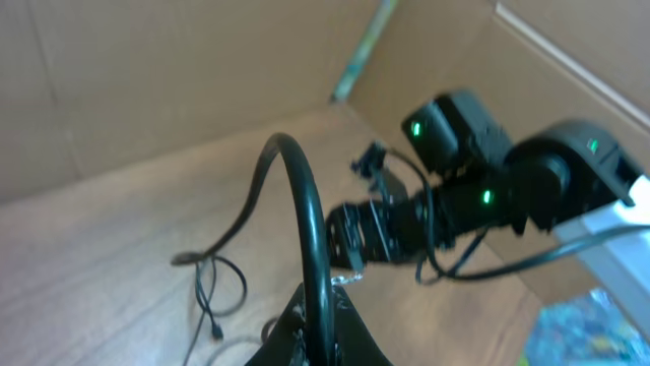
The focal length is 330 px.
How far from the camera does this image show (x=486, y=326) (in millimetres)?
740

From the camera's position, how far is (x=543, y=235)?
0.792 metres

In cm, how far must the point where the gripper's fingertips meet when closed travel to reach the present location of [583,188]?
21.7

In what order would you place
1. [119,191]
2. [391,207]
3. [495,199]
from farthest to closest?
[119,191] > [391,207] > [495,199]

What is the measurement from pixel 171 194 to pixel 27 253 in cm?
22.9

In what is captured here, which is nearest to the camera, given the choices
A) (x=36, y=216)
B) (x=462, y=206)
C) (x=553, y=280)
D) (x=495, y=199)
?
(x=495, y=199)

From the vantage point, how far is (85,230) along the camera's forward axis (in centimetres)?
55.3

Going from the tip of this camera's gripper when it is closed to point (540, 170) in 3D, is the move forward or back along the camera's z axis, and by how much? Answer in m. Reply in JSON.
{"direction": "forward", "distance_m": 0.131}

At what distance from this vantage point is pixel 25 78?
0.429 m

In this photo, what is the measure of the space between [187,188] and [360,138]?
0.512 meters

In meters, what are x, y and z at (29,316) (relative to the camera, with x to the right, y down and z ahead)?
(-0.417, 0.187, 0.460)

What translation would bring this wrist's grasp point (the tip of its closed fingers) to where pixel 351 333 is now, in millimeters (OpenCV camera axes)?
(6, -4, -30)

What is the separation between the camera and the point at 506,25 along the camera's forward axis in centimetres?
69.0

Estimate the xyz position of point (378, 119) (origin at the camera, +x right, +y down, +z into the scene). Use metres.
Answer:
(0.159, -0.197, 1.009)

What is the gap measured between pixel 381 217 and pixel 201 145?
55.1cm

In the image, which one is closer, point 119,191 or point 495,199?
point 495,199

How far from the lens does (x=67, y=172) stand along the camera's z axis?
57.6 cm

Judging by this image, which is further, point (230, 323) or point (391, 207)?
point (230, 323)

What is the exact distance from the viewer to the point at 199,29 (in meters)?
0.541

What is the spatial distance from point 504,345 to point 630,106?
0.544 metres

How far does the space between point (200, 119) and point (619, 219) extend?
68.9cm

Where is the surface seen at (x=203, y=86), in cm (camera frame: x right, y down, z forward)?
(-23.9, -18.9, 64.0)

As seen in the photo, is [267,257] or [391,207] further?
[267,257]

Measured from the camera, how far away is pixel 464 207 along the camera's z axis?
0.291 metres

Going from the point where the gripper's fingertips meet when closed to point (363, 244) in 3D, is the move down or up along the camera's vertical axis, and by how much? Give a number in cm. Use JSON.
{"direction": "down", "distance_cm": 2.6}

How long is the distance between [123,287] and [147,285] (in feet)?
0.114

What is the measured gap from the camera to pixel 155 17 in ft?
1.571
